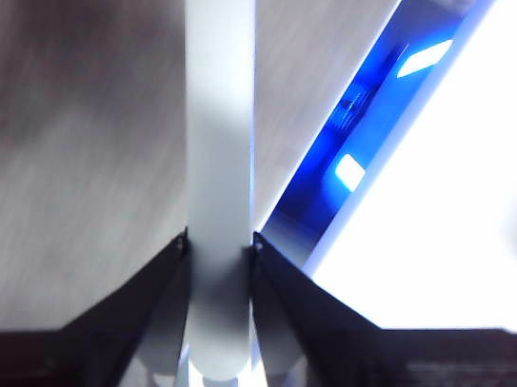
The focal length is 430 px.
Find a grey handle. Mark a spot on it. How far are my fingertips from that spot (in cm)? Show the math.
Where the fingertips would meet: at (219, 246), depth: about 13.3 cm
Grey handle: at (219, 121), depth: about 10.8 cm
Ahead = object depth - fingertip depth = 10.8 - 13.3 = -2.5 cm
Right of the fingertips: about 0.0 cm
Down from the fingertips: about -3.6 cm
Straight-line distance = sqrt(ahead^2 + right^2 + down^2) = sqrt((-2.5)^2 + 0.0^2 + (-3.6)^2) = 4.4 cm
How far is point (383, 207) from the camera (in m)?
0.25
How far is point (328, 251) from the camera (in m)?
0.26
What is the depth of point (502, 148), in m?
0.24
